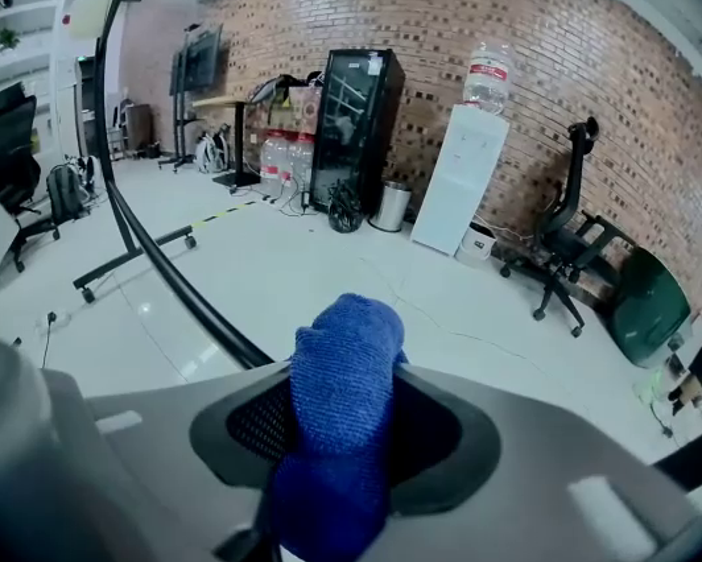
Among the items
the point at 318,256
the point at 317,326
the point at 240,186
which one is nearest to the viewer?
the point at 317,326

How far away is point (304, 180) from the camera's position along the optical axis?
1.15 metres

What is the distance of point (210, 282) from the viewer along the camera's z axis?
23.90 inches

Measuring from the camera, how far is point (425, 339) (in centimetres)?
61.5

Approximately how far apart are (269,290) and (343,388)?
0.63 m

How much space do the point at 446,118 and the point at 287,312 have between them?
1.39m

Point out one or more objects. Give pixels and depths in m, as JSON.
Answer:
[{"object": "blue cloth", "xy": [343, 396], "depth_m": 0.071}]

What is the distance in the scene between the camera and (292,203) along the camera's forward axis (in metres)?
1.18

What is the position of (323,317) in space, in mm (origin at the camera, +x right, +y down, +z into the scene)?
(-13, 18, 98)

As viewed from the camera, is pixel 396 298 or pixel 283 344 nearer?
pixel 283 344

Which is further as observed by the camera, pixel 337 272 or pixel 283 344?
pixel 337 272

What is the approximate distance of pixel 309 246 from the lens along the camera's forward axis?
0.90 metres

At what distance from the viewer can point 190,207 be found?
39.12 inches

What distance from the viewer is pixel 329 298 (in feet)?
2.21

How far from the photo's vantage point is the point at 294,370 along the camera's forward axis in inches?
3.23

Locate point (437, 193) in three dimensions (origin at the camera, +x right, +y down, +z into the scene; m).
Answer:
(0.449, -0.449, 0.934)

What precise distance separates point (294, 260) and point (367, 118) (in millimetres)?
801

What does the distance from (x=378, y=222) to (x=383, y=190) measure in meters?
0.19
